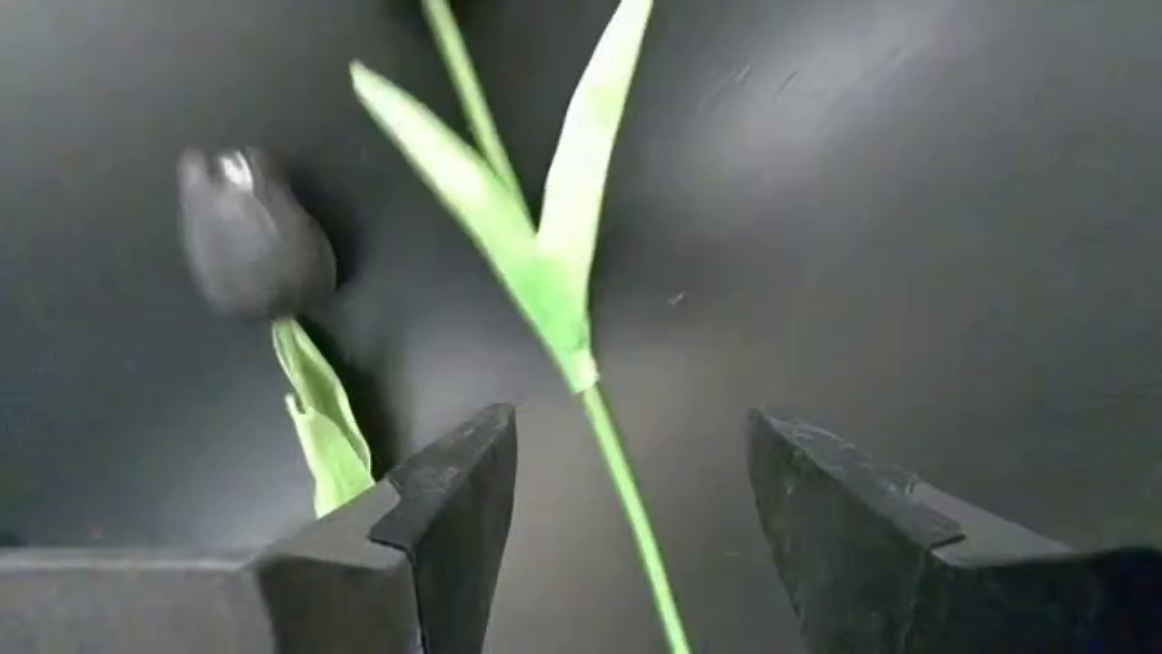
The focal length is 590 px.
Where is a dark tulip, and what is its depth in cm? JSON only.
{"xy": [260, 255], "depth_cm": 16.0}
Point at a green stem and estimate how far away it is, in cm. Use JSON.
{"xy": [620, 469], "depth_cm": 19.9}
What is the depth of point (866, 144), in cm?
17.8
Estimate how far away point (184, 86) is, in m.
0.17
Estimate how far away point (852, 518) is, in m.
0.07
